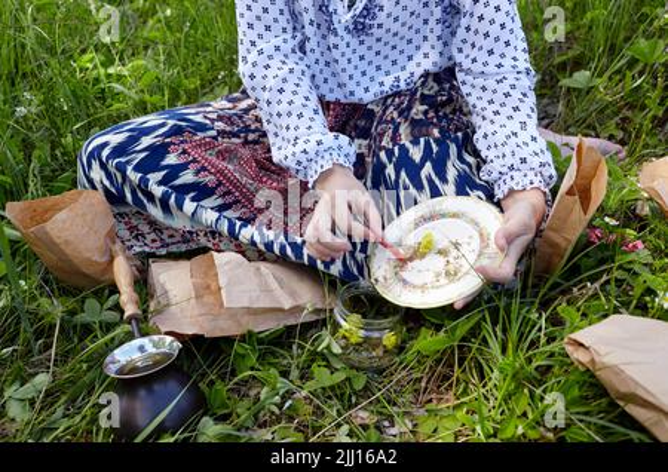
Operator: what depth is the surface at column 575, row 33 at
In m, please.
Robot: The surface at column 575, row 33 sits about 2.098 metres away.
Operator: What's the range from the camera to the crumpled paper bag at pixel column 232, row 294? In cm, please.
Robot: About 159.2 centimetres.
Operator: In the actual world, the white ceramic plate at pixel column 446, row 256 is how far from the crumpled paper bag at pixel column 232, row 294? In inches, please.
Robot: About 11.2 inches, straight-line.
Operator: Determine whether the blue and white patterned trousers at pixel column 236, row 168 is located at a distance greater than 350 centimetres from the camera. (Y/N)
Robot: N.
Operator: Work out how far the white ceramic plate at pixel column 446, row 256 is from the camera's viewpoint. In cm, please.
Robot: Maybe 159.0 centimetres.
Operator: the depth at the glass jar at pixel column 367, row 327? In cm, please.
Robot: Roughly 156.4 centimetres from the viewpoint.
